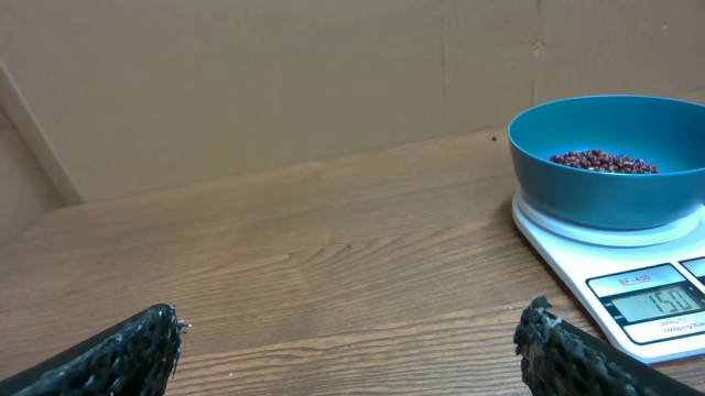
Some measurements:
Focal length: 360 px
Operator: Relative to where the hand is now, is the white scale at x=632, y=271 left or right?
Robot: right
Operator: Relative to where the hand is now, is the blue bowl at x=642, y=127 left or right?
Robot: right
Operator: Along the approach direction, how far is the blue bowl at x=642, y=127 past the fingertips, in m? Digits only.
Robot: 0.274
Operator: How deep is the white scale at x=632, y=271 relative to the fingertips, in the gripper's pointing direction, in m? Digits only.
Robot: 0.149
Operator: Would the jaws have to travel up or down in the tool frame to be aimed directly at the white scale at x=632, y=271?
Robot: down
